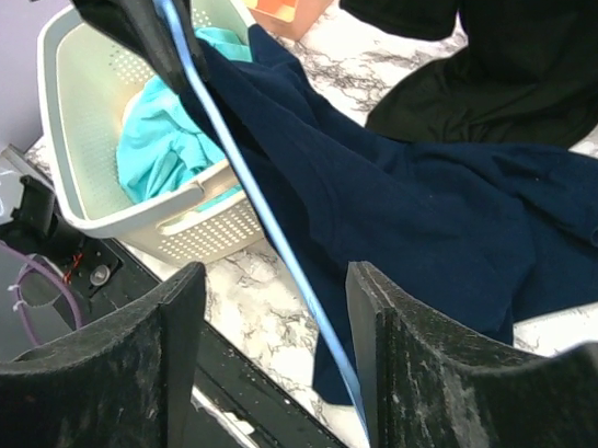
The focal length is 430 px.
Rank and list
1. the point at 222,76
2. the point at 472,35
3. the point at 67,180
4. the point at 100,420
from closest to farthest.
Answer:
the point at 100,420 → the point at 222,76 → the point at 67,180 → the point at 472,35

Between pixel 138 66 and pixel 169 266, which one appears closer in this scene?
pixel 169 266

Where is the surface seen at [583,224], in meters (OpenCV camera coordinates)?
(0.299, 0.000, 0.451)

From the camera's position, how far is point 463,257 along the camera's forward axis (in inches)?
16.72

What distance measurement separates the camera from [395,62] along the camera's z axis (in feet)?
2.103

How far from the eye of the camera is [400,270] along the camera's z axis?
427 mm

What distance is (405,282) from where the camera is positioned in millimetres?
421

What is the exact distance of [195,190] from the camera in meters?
0.404

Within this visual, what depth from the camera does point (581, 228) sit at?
45.2cm

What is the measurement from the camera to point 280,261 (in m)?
0.559

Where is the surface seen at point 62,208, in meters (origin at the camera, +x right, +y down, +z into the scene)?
(-0.236, -0.015, 0.426)

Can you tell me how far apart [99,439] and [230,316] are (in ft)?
1.617

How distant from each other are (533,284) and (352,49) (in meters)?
0.436

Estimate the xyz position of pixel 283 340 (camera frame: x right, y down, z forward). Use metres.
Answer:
(-0.019, 0.139, 0.520)

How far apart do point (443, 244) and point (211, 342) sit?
303 mm

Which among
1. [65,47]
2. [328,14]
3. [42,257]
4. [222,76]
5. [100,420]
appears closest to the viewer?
[100,420]

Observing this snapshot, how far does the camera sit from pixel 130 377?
79 millimetres

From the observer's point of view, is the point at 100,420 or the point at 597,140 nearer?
the point at 100,420

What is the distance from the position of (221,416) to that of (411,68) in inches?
21.09

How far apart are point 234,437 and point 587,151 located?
21.05 inches

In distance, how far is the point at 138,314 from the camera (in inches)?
3.75

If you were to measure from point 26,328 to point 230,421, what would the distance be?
342 millimetres

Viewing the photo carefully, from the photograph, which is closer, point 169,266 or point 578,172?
point 578,172
